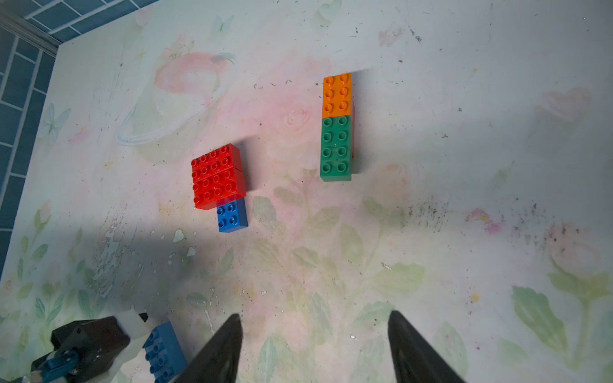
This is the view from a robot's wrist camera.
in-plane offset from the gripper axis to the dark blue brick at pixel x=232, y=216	Left: 4 inches, down: 2 inches.
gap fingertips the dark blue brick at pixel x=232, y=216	8 inches.
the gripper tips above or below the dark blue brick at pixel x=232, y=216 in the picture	Below.
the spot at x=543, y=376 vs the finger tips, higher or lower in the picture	Lower.
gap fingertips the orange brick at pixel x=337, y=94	9 inches.
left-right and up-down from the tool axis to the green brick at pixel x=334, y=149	Right: 1 inch, up: 1 inch.
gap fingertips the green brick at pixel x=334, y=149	7 inches.
